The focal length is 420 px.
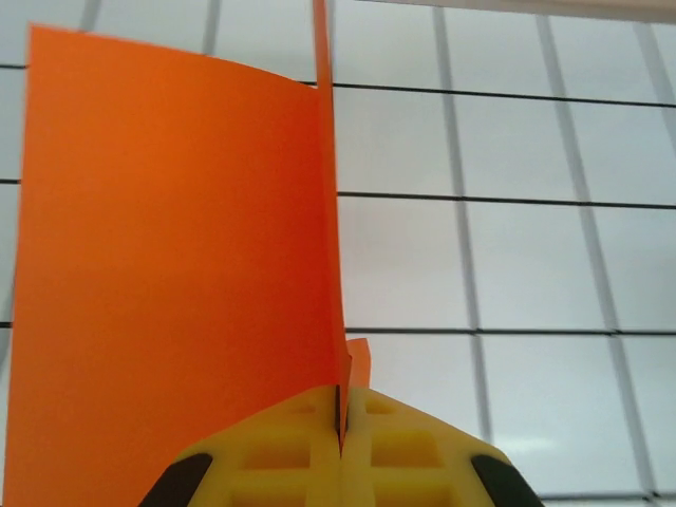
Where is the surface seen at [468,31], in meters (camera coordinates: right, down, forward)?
(0.119, -0.203, 0.374)

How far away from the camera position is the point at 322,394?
0.086 metres

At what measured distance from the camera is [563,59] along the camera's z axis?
14.62 inches

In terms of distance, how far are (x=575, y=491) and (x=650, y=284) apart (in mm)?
158

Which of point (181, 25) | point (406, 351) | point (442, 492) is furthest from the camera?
point (181, 25)

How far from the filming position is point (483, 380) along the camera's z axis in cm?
27.0

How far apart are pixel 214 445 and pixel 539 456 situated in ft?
0.843

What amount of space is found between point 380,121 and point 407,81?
0.048 meters

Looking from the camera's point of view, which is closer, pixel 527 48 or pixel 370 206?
pixel 370 206

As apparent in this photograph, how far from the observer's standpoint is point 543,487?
25.1 cm

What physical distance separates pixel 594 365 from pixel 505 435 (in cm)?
8.1

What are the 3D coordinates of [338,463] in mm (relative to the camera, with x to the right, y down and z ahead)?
(0, 31, 62)

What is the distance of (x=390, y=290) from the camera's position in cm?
28.5

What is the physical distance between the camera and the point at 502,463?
6.2 cm

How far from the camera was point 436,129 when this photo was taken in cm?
33.4

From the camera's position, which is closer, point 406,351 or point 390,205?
point 406,351

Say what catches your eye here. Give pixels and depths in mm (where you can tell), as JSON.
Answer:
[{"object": "paper", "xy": [169, 275]}, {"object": "table", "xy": [528, 264], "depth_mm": 300}]

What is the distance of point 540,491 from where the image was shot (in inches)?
9.84
